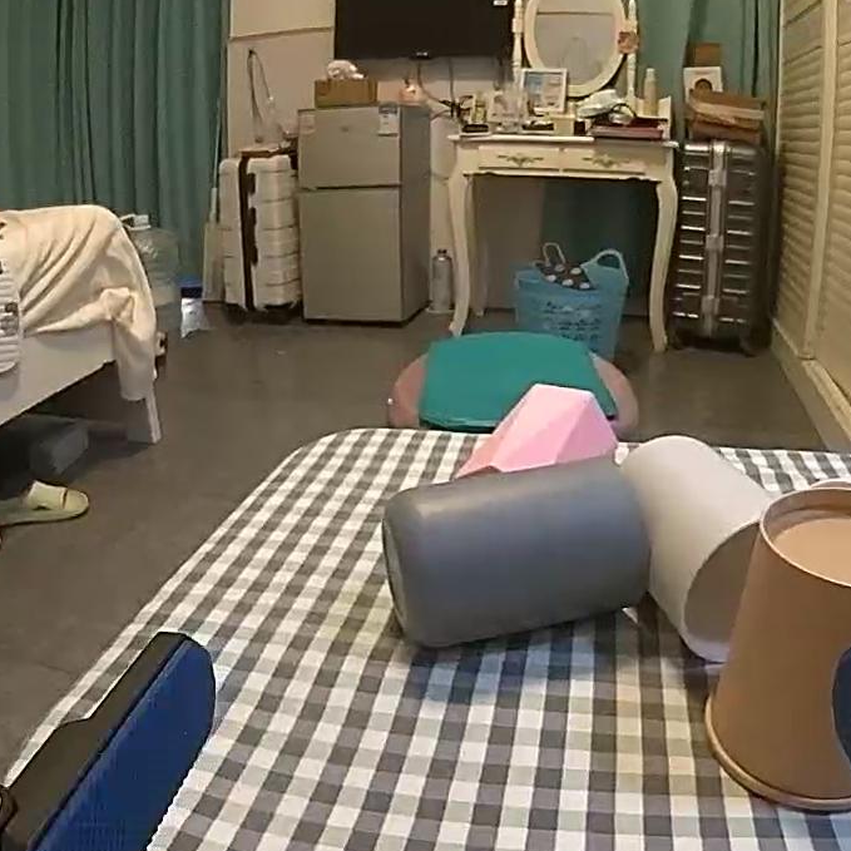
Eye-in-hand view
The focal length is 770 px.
I'm about to grab the grey cup @ (513, 552). How wide is it? Answer in centimetres. Digits only.

6.8

Give me the range from the camera to the white cup @ (694, 539). Answer in centimetres. Digits only.

30.2

farther from camera: the checked tablecloth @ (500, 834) or the pink box?

pink box

Tell me the distance from the viewpoint to the grey cup @ (513, 552). Answer in centimetres. Digits only.

30.7

How long is the grey cup @ (513, 552) physically? Answer in centimetres. Digits only.

10.9

